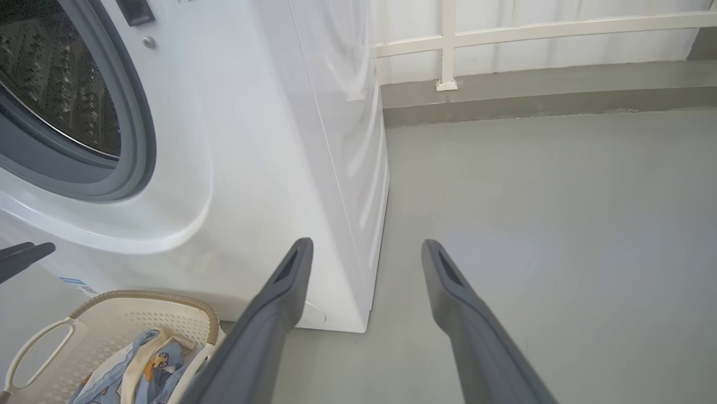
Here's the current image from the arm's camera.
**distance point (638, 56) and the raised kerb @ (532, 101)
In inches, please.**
17.6

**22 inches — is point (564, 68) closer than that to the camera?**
no

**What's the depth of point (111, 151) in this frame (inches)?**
15.3

